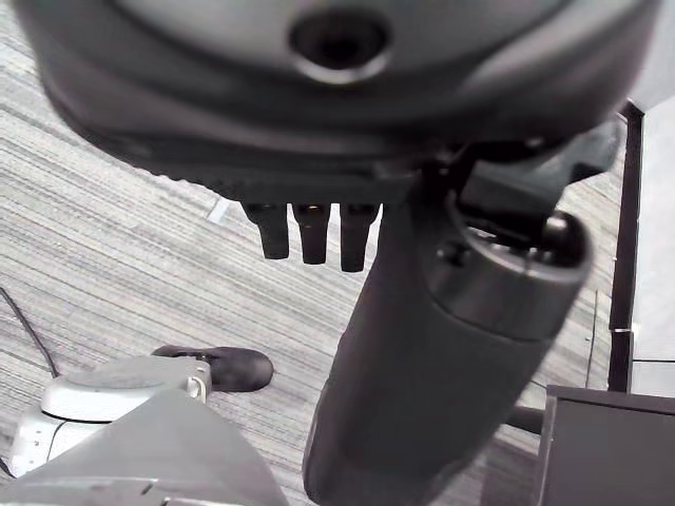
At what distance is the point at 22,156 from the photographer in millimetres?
469

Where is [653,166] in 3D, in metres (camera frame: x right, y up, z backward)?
(0.975, 0.304, -0.970)

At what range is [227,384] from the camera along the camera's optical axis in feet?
1.540

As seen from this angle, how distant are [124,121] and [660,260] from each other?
1.170 meters

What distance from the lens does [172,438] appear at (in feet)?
0.366

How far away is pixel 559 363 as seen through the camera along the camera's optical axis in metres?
0.741

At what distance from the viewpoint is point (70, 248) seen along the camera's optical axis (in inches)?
18.48

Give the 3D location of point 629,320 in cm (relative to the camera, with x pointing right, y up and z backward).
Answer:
(75.5, -14.7, -82.0)

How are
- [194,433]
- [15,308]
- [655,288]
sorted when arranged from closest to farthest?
1. [194,433]
2. [15,308]
3. [655,288]

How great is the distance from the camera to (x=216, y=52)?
38mm

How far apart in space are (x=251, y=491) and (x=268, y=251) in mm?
101

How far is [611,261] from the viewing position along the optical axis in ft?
2.875

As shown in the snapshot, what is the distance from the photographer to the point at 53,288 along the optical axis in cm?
45.5

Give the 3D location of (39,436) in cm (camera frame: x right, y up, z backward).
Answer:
(-17.9, -10.4, -18.7)

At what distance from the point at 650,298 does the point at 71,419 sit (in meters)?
1.136

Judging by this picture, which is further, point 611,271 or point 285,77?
point 611,271

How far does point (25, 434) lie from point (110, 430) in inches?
5.63

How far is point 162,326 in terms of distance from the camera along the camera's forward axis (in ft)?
1.603

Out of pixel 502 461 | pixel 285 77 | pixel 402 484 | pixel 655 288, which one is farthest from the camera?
pixel 655 288

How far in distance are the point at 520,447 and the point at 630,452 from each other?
387 mm

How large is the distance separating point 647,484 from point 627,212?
3.037ft

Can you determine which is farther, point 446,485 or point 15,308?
point 15,308

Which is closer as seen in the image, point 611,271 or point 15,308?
point 15,308
